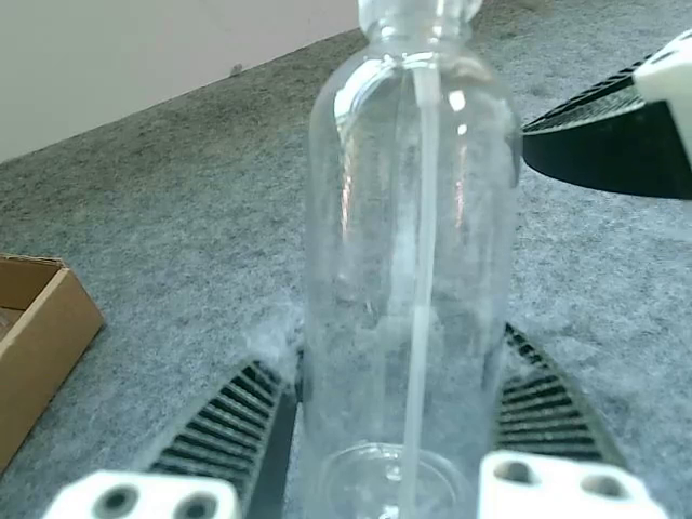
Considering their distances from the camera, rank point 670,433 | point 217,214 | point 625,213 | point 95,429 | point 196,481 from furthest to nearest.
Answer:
point 217,214, point 625,213, point 95,429, point 670,433, point 196,481

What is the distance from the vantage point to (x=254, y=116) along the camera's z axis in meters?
0.391

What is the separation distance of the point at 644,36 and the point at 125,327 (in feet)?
1.465

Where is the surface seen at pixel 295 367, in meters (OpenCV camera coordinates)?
(-0.011, 0.025, 0.110)

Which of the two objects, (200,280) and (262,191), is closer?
(200,280)

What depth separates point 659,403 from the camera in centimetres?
19.2

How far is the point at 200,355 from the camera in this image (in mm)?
235

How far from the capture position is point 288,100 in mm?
402

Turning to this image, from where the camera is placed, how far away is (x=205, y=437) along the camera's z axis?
9.1cm

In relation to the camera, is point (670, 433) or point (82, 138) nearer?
point (670, 433)

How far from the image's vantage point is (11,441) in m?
0.208

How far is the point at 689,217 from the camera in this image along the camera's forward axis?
0.257 meters

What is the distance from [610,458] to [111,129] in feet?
1.398

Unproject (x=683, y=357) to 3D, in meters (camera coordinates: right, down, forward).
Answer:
(0.141, 0.041, 0.204)

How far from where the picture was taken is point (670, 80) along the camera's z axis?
92 millimetres

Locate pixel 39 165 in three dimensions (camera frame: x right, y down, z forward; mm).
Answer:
(-236, -71, 379)

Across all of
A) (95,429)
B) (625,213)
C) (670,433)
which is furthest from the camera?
(625,213)

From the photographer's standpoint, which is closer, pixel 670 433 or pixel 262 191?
pixel 670 433

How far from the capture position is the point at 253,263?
0.900 feet

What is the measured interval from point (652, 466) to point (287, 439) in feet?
0.488

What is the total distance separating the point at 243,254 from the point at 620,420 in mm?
199
